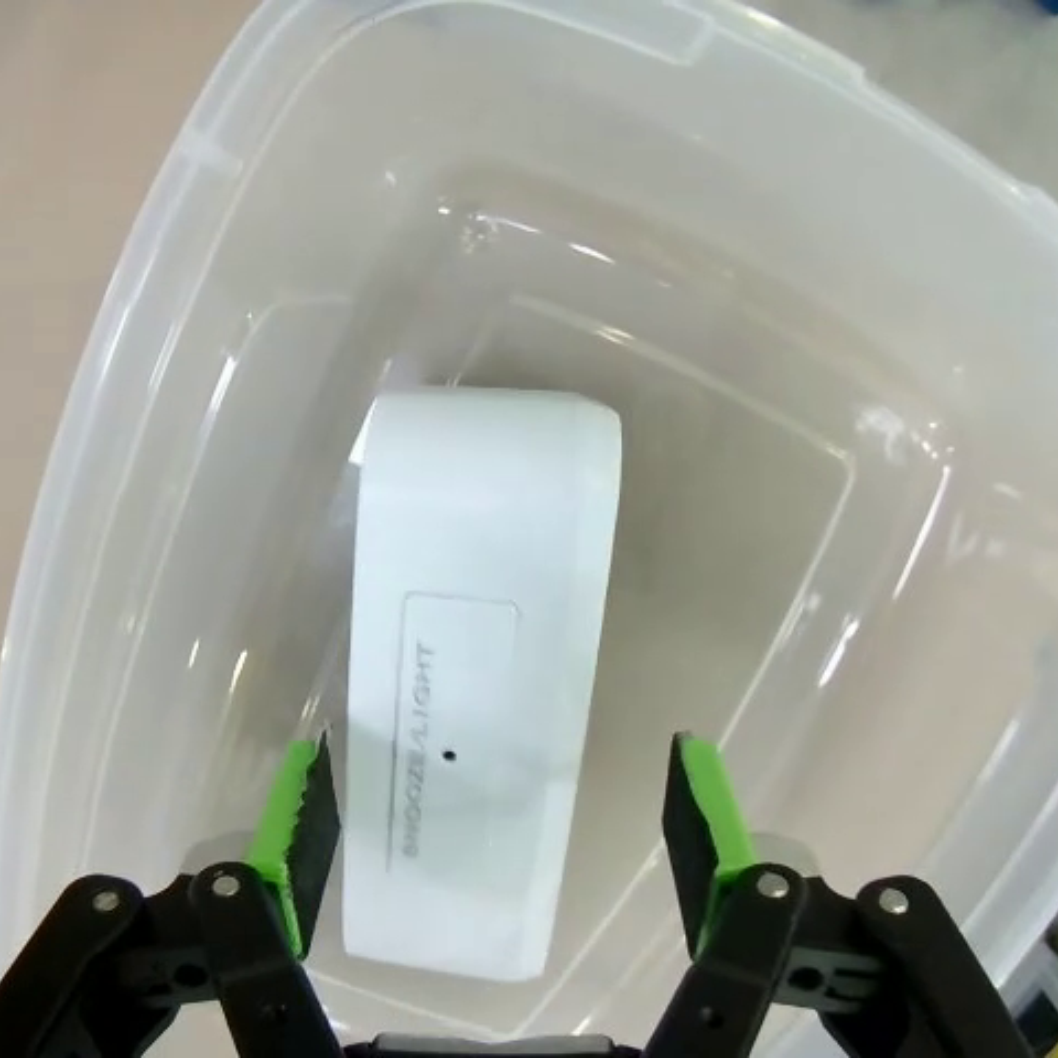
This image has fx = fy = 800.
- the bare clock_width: 0.047 metres
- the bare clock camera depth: 0.151 metres
